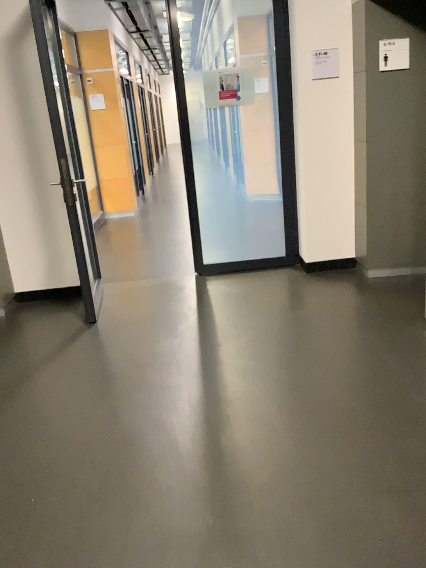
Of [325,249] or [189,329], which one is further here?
[325,249]

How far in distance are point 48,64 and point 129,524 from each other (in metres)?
3.18

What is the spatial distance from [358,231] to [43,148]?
2650 mm

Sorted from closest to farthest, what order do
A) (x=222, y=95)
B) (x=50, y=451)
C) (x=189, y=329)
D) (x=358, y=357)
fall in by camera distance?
(x=50, y=451)
(x=358, y=357)
(x=189, y=329)
(x=222, y=95)

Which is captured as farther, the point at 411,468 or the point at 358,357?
the point at 358,357

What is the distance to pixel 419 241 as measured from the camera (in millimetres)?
4318

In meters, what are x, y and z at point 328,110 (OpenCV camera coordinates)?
(0.93, -1.40, 4.26)

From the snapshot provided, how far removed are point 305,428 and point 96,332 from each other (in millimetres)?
1874

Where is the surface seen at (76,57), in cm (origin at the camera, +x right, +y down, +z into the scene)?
(-110, -183, 427)

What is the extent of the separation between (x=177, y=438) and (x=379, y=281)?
245cm

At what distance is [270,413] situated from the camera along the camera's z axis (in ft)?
8.63

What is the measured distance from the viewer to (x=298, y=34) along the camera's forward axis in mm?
4054

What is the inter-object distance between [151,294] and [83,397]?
5.42ft

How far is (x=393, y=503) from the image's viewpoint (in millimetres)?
1984

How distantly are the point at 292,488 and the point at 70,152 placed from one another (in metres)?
2.69

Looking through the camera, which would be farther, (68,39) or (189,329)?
(68,39)

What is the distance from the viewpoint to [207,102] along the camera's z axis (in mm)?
4476

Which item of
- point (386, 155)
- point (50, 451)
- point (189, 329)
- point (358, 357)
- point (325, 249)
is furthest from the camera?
point (325, 249)

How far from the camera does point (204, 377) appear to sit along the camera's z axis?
3040 mm

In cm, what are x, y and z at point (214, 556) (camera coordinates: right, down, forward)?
(1, 92, 184)

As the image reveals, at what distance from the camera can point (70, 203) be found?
372 cm

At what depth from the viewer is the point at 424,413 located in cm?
250

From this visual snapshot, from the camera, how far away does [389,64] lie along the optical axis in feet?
12.5
